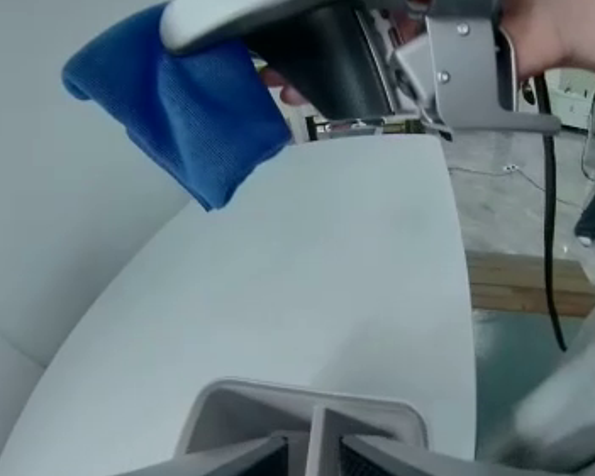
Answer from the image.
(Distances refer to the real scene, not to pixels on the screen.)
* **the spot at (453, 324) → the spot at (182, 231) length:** 58.2 centimeters
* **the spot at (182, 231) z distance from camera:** 59.7 centimeters
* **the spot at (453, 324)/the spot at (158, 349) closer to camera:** The spot at (453, 324)
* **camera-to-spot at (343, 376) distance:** 21.0 centimeters
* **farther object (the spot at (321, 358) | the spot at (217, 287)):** The spot at (217, 287)
